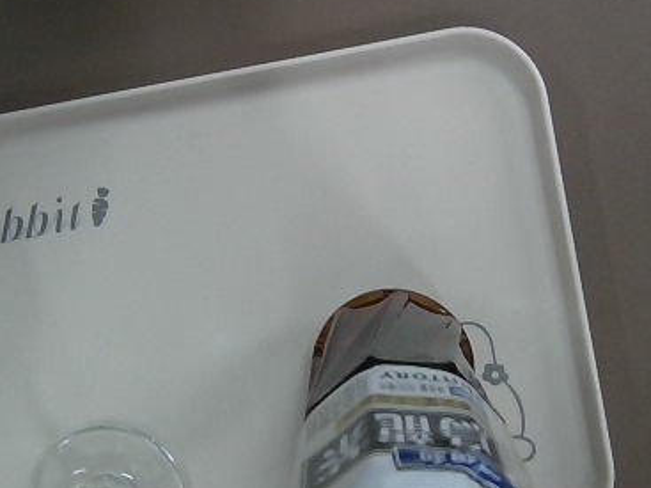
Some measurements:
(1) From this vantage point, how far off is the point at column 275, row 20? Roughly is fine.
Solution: 0.34 metres.
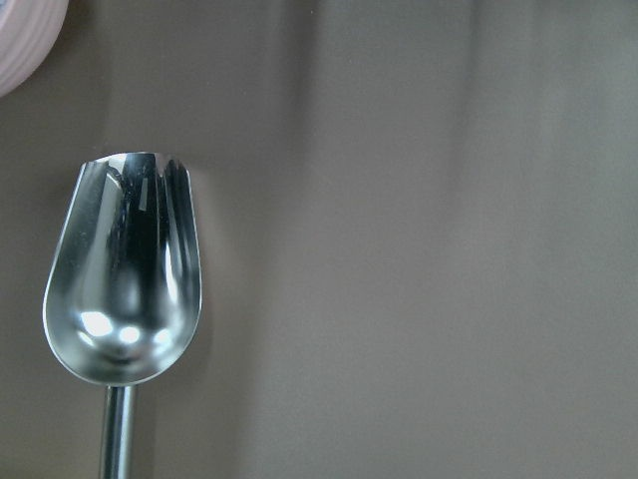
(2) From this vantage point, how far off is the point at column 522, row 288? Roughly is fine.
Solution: 0.31 metres.
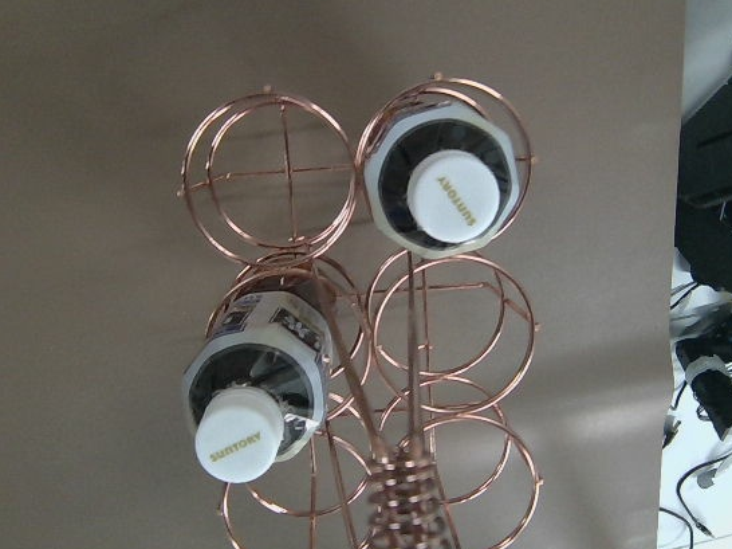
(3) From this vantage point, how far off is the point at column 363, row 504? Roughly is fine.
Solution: 0.56 metres.
